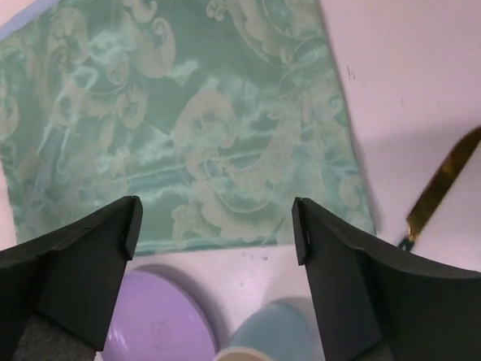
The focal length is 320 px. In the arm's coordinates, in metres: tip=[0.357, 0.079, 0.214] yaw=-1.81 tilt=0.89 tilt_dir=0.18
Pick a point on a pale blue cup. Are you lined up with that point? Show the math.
Pale blue cup: pixel (275, 332)
Spot straight below the gripper: (310, 169)
Gap right in the picture ~ -0.018 m
Gap up in the picture ~ -0.153 m
Picture right, in the arm's axes = (cos(yaw), sin(yaw)) = (cos(-1.81), sin(-1.81)) = (-0.237, -0.972)
Picture up, in the arm's axes = (-sin(yaw), cos(yaw)) = (0.972, -0.237)
Move = gap right * picture right + gap up * picture up = -0.018 * (-0.237, -0.972) + (-0.153) * (0.972, -0.237) = (-0.144, 0.054) m
Target = tip + move = (0.357, 0.079) + (-0.144, 0.054) = (0.213, 0.133) m
Length of the move = sqrt((-0.144)**2 + 0.054**2) = 0.154 m
Lined up (within 0.02 m)? 0.154 >= 0.02, so no
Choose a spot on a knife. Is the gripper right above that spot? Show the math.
Knife: pixel (440, 184)
Spot straight below the gripper: (310, 169)
Gap right in the picture ~ 0.113 m
Gap up in the picture ~ -0.008 m
Picture right, in the arm's axes = (cos(yaw), sin(yaw)) = (cos(-1.81), sin(-1.81)) = (-0.237, -0.972)
Picture up, in the arm's axes = (-sin(yaw), cos(yaw)) = (0.972, -0.237)
Move = gap right * picture right + gap up * picture up = 0.113 * (-0.237, -0.972) + (-0.008) * (0.972, -0.237) = (-0.035, -0.108) m
Target = tip + move = (0.357, 0.079) + (-0.035, -0.108) = (0.322, -0.029) m
Length of the move = sqrt((-0.035)**2 + (-0.108)**2) = 0.114 m
Lined up (within 0.02 m)? 0.114 >= 0.02, so no
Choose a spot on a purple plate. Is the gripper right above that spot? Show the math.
Purple plate: pixel (158, 324)
Spot straight below the gripper: (310, 169)
Gap right in the picture ~ -0.195 m
Gap up in the picture ~ -0.217 m
Picture right, in the arm's axes = (cos(yaw), sin(yaw)) = (cos(-1.81), sin(-1.81)) = (-0.237, -0.972)
Picture up, in the arm's axes = (-sin(yaw), cos(yaw)) = (0.972, -0.237)
Move = gap right * picture right + gap up * picture up = -0.195 * (-0.237, -0.972) + (-0.217) * (0.972, -0.237) = (-0.165, 0.241) m
Target = tip + move = (0.357, 0.079) + (-0.165, 0.241) = (0.192, 0.320) m
Length of the move = sqrt((-0.165)**2 + 0.241**2) = 0.292 m
Lined up (within 0.02 m)? 0.292 >= 0.02, so no
